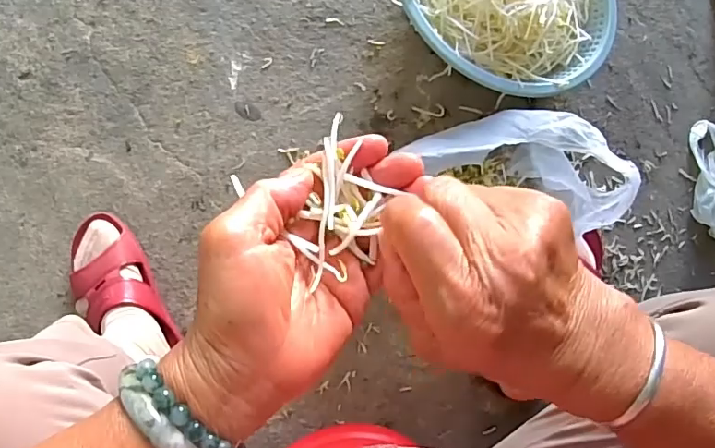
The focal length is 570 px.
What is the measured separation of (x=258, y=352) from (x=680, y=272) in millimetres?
769

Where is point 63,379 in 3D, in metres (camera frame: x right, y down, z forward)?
(-0.182, 0.096, 0.311)

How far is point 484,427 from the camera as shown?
0.726 m

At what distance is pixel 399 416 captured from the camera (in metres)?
0.710

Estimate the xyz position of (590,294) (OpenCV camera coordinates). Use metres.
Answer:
(0.110, 0.030, 0.247)

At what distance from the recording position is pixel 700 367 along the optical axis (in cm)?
24.4

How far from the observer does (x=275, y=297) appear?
24.2 cm

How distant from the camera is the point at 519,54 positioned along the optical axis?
25.72 inches

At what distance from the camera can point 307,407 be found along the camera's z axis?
0.700 meters

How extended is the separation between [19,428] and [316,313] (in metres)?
0.179

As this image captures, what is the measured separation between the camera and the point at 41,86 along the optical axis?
679mm

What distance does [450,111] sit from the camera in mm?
733

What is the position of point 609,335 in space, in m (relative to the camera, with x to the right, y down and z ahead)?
(0.117, 0.047, 0.239)

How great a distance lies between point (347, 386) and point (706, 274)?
59.7 cm

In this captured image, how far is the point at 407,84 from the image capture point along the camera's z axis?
724 mm
